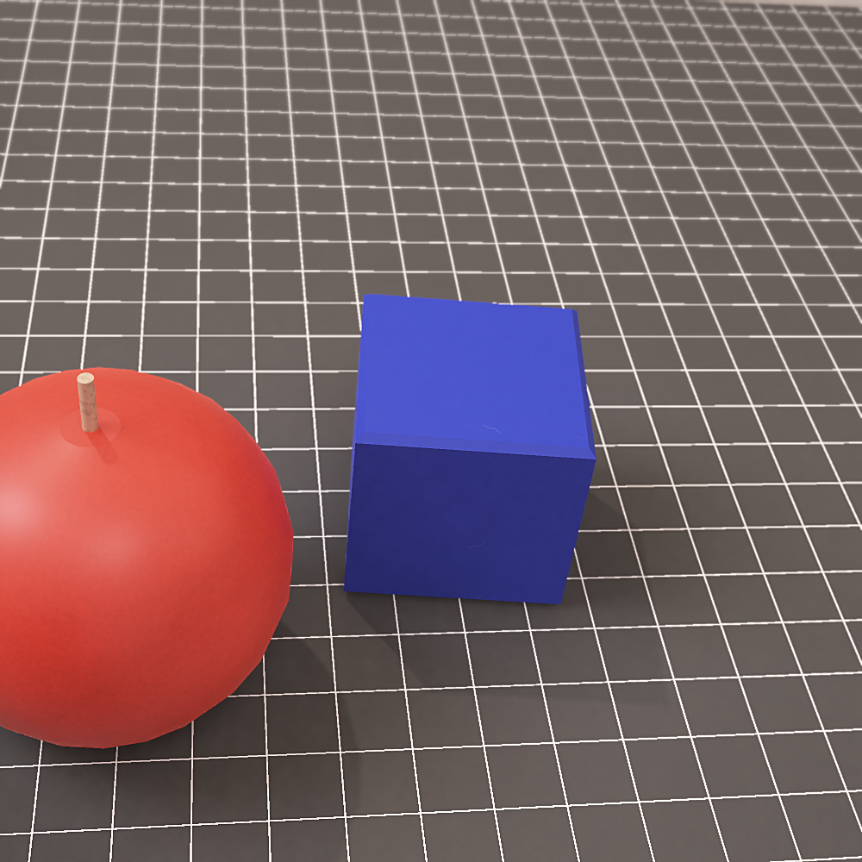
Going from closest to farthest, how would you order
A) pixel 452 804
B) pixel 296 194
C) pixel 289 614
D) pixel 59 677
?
pixel 59 677 < pixel 452 804 < pixel 289 614 < pixel 296 194

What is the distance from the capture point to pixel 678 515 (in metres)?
0.299

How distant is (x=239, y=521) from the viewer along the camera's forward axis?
21.8cm

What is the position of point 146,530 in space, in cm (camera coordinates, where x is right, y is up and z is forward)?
(-4.3, -1.5, 20.8)

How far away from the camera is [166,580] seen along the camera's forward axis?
20.8 centimetres

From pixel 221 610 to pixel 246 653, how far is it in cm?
1.3

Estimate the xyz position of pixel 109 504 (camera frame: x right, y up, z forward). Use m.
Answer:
(-0.049, -0.011, 0.207)

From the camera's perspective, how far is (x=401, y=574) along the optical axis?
26.9cm

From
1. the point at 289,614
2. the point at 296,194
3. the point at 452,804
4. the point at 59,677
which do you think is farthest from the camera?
the point at 296,194

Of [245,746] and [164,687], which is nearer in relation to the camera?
[164,687]

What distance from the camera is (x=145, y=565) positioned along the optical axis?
0.678 feet

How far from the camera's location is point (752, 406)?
0.328 m

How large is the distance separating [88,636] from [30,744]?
0.157 feet

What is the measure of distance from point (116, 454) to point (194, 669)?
3.6 centimetres

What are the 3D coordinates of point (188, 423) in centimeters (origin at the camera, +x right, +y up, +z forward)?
(-3.9, 0.1, 22.2)

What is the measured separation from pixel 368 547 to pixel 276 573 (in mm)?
39

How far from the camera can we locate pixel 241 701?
0.828 feet

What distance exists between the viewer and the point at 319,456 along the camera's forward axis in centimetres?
30.2

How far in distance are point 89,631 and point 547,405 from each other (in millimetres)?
95

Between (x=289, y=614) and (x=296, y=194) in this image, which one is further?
(x=296, y=194)

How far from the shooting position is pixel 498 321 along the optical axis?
0.892 feet

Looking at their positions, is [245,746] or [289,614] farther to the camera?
[289,614]
